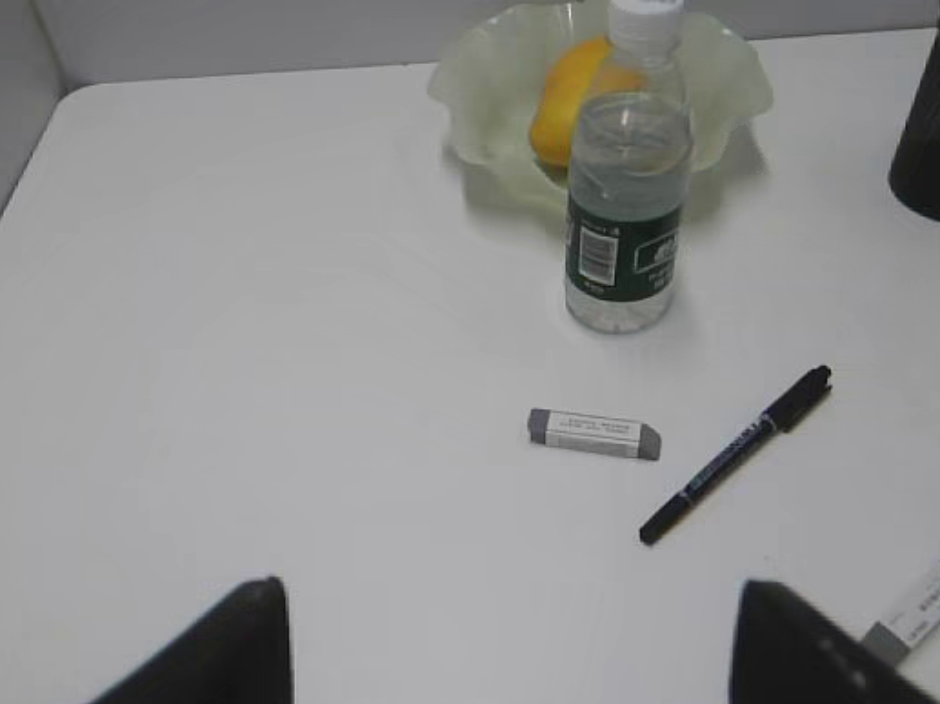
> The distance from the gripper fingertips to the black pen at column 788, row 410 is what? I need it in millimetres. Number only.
353
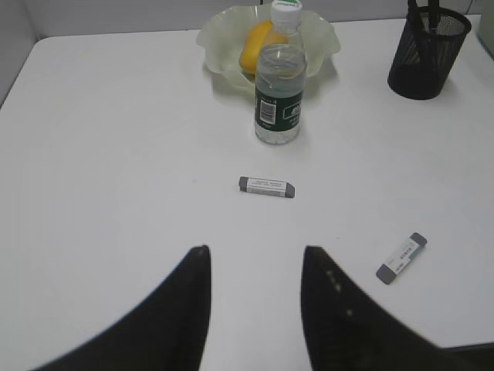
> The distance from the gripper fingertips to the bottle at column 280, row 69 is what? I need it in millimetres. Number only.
329
